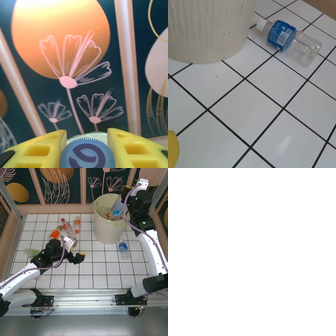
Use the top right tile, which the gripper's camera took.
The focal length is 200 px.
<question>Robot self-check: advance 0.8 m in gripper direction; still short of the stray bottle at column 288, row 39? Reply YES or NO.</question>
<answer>NO</answer>
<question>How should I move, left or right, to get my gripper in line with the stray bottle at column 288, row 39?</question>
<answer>right</answer>
